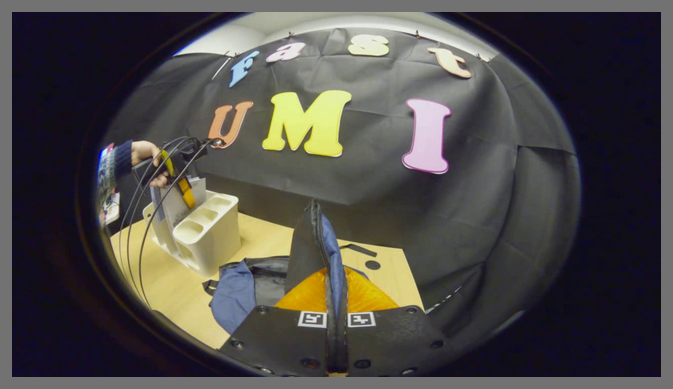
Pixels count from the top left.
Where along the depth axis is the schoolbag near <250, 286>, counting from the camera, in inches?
13.1 inches.
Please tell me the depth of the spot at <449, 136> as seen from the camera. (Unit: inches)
15.7 inches.
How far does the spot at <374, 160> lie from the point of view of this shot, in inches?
20.5 inches.
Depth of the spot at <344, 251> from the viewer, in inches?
24.4 inches.
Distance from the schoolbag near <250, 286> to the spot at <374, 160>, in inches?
22.0 inches.
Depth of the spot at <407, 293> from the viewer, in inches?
16.0 inches.
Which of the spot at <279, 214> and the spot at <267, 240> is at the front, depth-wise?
The spot at <267, 240>.
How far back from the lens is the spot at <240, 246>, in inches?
19.8 inches.
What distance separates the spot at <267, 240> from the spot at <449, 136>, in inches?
30.8 inches.
